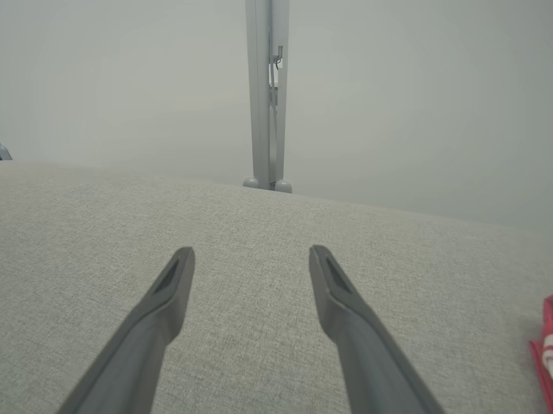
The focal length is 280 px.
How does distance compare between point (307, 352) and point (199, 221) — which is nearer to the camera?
point (307, 352)

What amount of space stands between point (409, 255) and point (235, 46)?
1.600ft

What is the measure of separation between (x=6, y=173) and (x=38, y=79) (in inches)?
18.59

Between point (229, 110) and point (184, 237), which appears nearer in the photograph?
point (184, 237)

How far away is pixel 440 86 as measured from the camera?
0.48 m

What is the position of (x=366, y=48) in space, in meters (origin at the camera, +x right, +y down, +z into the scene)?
(0.143, -0.256, 0.492)

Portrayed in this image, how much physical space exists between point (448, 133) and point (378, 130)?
0.361ft

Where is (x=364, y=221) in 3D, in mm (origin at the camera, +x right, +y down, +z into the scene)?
(88, 15, 294)

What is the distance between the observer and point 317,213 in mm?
306

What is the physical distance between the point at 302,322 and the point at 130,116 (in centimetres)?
70.0

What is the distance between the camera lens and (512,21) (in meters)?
0.42

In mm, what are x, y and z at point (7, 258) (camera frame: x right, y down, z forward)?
(-237, 44, 220)

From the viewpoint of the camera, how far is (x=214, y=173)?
2.284 feet

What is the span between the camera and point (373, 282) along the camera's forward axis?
21.4cm

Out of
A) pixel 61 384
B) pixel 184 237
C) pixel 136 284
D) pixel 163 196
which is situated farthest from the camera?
pixel 163 196

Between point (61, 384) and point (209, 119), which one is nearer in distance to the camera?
point (61, 384)

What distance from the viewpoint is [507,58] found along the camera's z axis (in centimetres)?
44.2

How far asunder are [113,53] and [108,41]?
0.078 feet

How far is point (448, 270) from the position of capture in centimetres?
23.1

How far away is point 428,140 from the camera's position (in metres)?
0.53

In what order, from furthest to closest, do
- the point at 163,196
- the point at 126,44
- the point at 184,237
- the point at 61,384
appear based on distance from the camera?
the point at 126,44, the point at 163,196, the point at 184,237, the point at 61,384

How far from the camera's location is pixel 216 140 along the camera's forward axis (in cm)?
65.0

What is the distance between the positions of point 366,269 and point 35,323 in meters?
0.24
